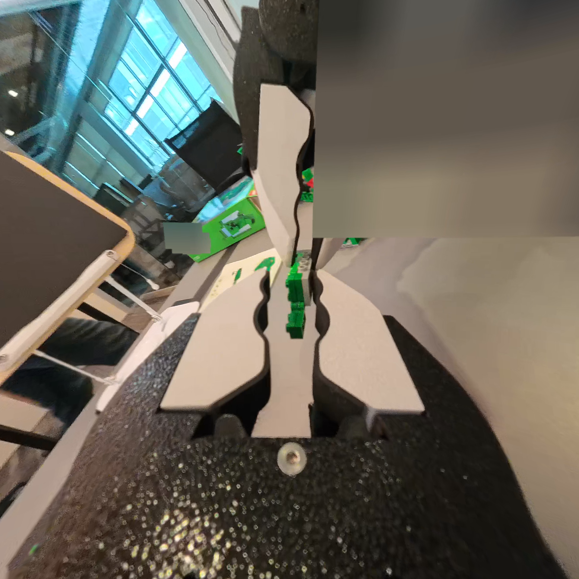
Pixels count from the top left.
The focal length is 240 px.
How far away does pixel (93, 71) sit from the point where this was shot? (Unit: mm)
Roughly 4031 millimetres
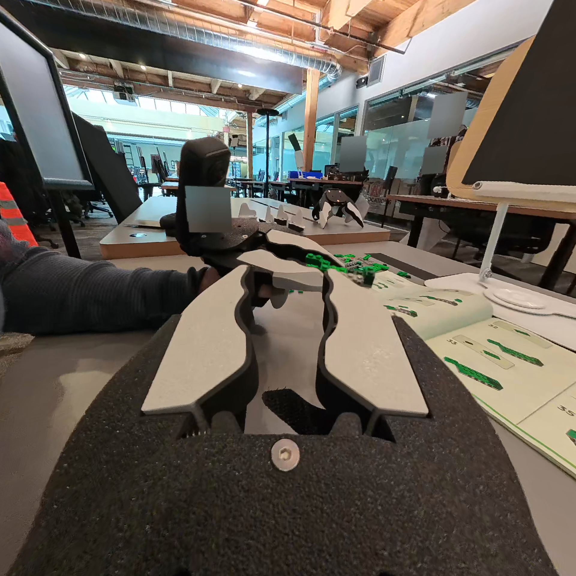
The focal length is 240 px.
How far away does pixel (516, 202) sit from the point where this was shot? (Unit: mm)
Roughly 344 millimetres
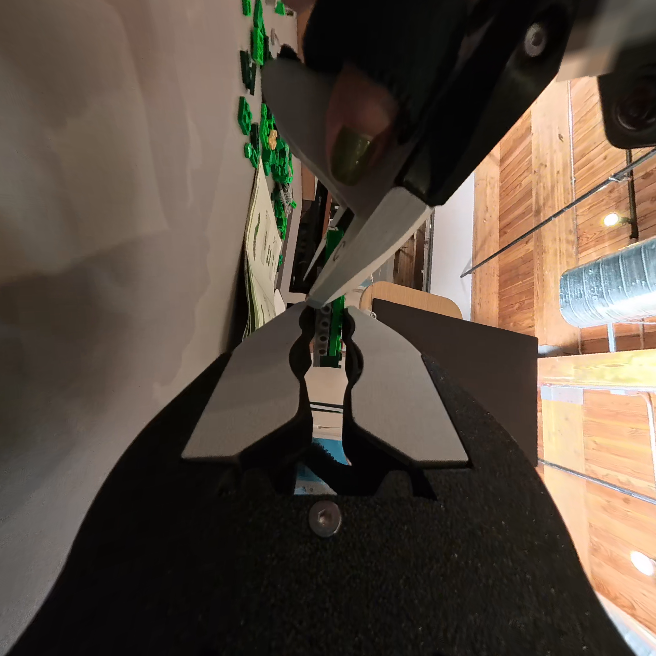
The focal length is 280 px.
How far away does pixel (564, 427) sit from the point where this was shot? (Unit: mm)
Roughly 2665 millimetres
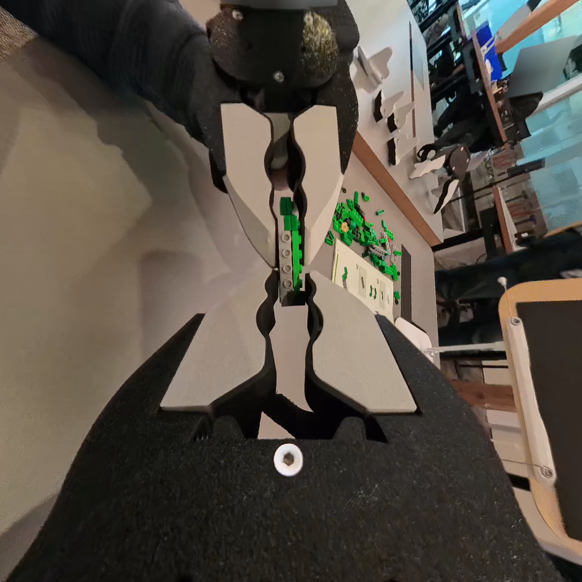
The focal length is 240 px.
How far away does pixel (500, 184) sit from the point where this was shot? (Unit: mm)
Roughly 4235 millimetres
